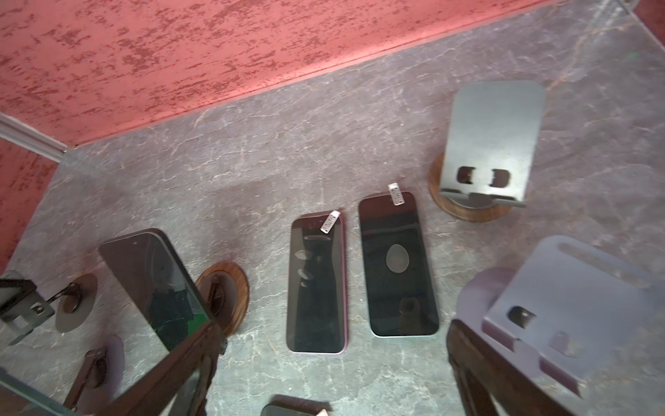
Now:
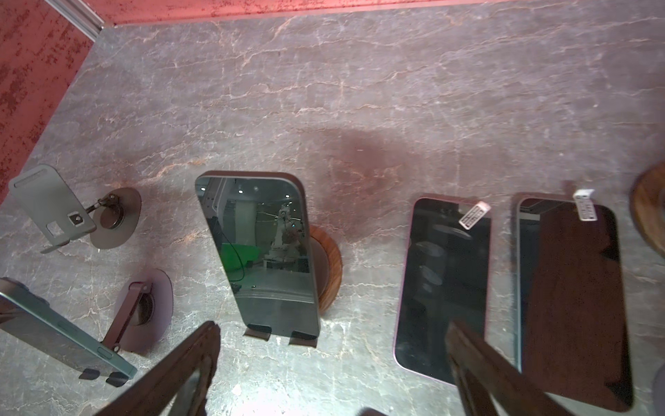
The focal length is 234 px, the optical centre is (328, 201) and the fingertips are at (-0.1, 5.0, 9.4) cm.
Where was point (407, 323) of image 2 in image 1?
[293, 316]
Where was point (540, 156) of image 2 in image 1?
[372, 168]
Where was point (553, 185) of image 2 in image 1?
[382, 186]
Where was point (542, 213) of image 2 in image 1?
[372, 207]
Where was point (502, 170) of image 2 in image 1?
[350, 184]
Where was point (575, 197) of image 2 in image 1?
[390, 190]
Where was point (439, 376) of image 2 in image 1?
[320, 350]
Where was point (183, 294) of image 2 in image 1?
[131, 349]
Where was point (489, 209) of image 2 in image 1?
[339, 214]
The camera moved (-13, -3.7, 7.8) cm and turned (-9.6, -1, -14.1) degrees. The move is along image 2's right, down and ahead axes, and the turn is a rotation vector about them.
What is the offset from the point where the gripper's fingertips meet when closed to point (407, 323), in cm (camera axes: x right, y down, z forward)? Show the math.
Same point in image 1: (293, 316)
Lens distortion: small
With the camera's turn undone = (293, 316) rotated by (9.6, 1, 14.1) degrees = (279, 260)
Disparity in x = 279 - 407 = -128 px
Pixels from centre = 279 - 328 = -49 px
Depth = (focal length * move right - pixels from centre * move ahead) / disparity = (234 * (-13) - (-49) * 7.8) / (-128) = (-3042 - (-382.2)) / (-128) = -2659.8 / (-128) = 20.8 cm
Right of the camera ~ 7.0 cm
Down from the camera ~ 10.1 cm
From the fingertips = (right, down, depth) - fingertips = (7.0, 10.1, 20.8) - (-0.1, 5.0, 9.4) = (7.1, 5.1, 11.4) cm
If I closed now, would that point be between the fingertips? no
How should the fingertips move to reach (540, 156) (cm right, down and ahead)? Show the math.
Same point in image 1: (372, 168)
Lens distortion: small
With the camera's turn undone = (372, 168) rotated by (9.6, 1, 14.1) degrees = (390, 140)
Disparity in x = 390 - 540 = -150 px
Pixels from centre = 390 - 328 = 62 px
Depth = (focal length * move right - pixels from centre * move ahead) / disparity = (234 * (-13) - 62 * 7.8) / (-150) = (-3042 - 483.6) / (-150) = -3525.6 / (-150) = 23.5 cm
Right of the camera ~ 21.3 cm
Down from the camera ~ -4.2 cm
From the fingertips = (right, down, depth) - fingertips = (21.3, -4.2, 23.5) - (-0.1, 5.0, 9.4) = (21.4, -9.2, 14.1) cm
If I closed now, would that point be between the fingertips? no
